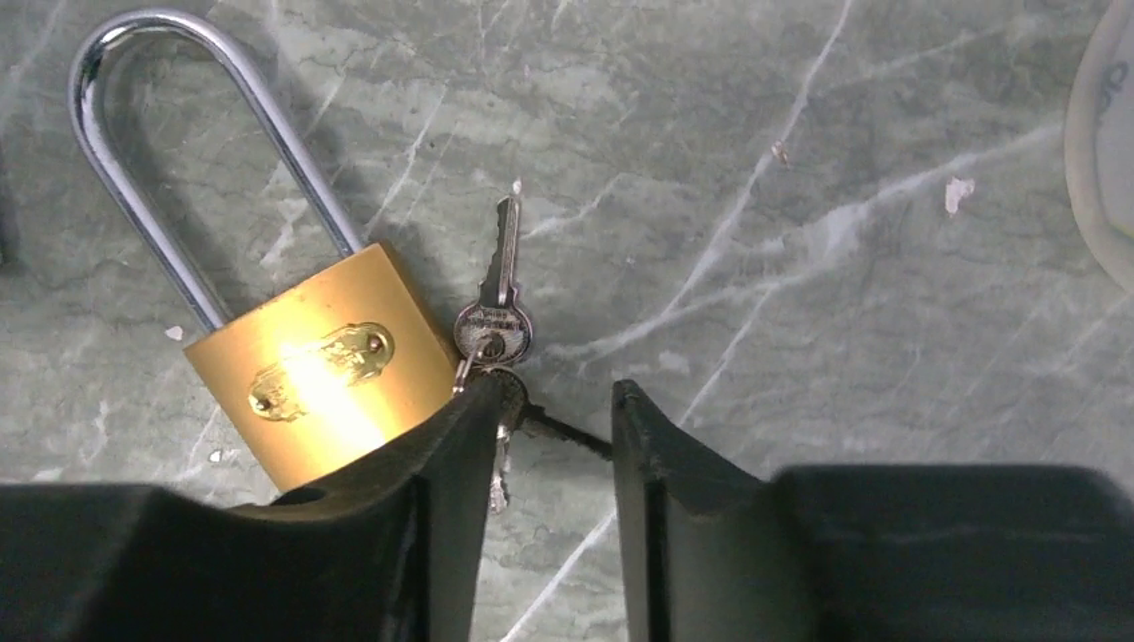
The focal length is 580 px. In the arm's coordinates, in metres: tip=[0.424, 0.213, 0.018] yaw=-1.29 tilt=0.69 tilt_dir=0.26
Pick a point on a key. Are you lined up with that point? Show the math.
Key: pixel (494, 321)
Where the gripper would land if it went straight down: (556, 382)
Gap right in the image ≈ -0.016 m
Gap up in the image ≈ 0.017 m
Image right, in the arm's axes = (cos(yaw), sin(yaw)) = (cos(-1.29), sin(-1.29)) = (0.277, -0.961)
Image up, in the arm's axes = (-sin(yaw), cos(yaw)) = (0.961, 0.277)
Move = gap right * image right + gap up * image up = -0.016 * (0.277, -0.961) + 0.017 * (0.961, 0.277) = (0.012, 0.020) m
New position = tip + move = (0.424, 0.213) + (0.012, 0.020) = (0.436, 0.233) m
Length of the move = sqrt(0.012^2 + 0.020^2) = 0.023 m
Lined up (within 0.02 m)? 0.023 >= 0.02, so no
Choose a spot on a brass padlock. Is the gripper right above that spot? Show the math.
Brass padlock: pixel (328, 368)
Where the gripper would land if it went straight down: (556, 382)
Gap right in the image ≈ -0.054 m
Gap up in the image ≈ 0.008 m
Image right, in the arm's axes = (cos(yaw), sin(yaw)) = (cos(-1.29), sin(-1.29)) = (0.277, -0.961)
Image up, in the arm's axes = (-sin(yaw), cos(yaw)) = (0.961, 0.277)
Move = gap right * image right + gap up * image up = -0.054 * (0.277, -0.961) + 0.008 * (0.961, 0.277) = (-0.007, 0.054) m
New position = tip + move = (0.424, 0.213) + (-0.007, 0.054) = (0.417, 0.267) m
Length of the move = sqrt((-0.007)^2 + 0.054^2) = 0.054 m
Lined up (within 0.02 m)? 0.054 >= 0.02, so no
